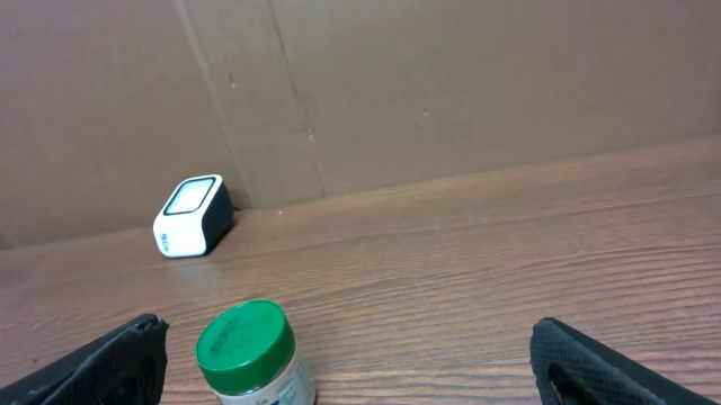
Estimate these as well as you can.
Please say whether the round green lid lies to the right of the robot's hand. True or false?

False

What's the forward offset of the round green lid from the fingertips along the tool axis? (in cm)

11.5 centimeters

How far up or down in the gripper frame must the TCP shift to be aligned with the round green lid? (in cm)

Down 12.2 centimeters

